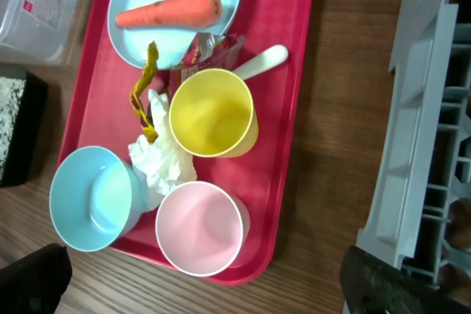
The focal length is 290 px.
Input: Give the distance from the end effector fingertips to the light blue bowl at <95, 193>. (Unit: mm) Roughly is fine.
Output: 317mm
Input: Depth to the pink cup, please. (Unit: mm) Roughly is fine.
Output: 307mm
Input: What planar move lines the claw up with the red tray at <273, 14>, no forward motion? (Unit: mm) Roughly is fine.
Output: 78mm right, then 79mm up
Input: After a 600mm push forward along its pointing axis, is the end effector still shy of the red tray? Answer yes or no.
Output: no
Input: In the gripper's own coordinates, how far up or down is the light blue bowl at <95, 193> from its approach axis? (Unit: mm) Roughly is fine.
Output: 134mm down
